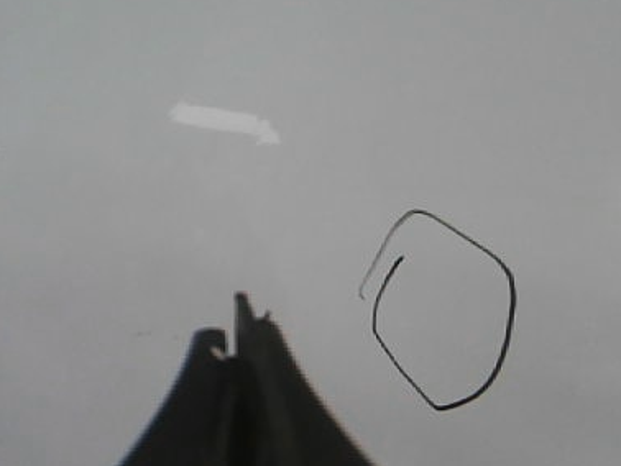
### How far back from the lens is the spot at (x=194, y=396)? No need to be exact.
9 cm

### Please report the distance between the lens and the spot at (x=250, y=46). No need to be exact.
48 cm

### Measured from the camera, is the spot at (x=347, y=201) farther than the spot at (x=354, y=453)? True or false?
True

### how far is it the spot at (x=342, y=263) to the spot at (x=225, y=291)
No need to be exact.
8 cm

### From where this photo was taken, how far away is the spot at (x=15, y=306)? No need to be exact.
55 cm

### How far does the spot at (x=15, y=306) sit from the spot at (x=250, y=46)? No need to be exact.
24 cm

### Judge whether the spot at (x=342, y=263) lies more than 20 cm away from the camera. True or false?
True

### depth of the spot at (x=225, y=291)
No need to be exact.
48 cm

